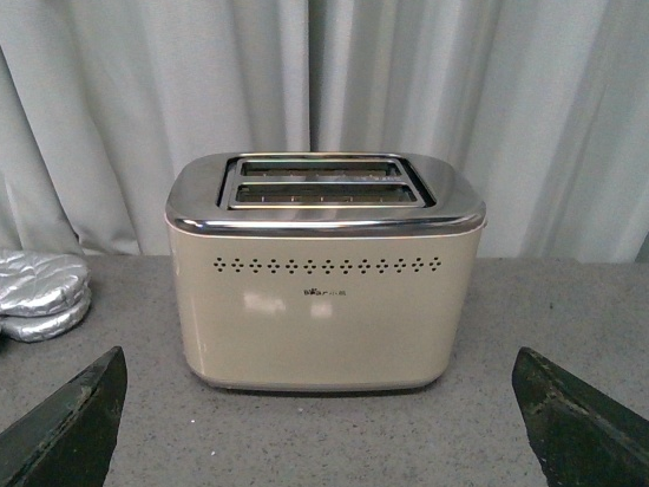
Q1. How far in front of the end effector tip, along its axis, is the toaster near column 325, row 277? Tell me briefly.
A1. Approximately 22.3 cm.

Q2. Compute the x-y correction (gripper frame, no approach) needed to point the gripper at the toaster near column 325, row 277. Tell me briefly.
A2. Move the gripper 3.1 cm right and 12.3 cm down.

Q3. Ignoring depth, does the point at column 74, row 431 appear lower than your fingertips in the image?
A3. Yes.

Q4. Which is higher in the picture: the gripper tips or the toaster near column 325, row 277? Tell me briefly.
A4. The toaster near column 325, row 277 is higher in the picture.

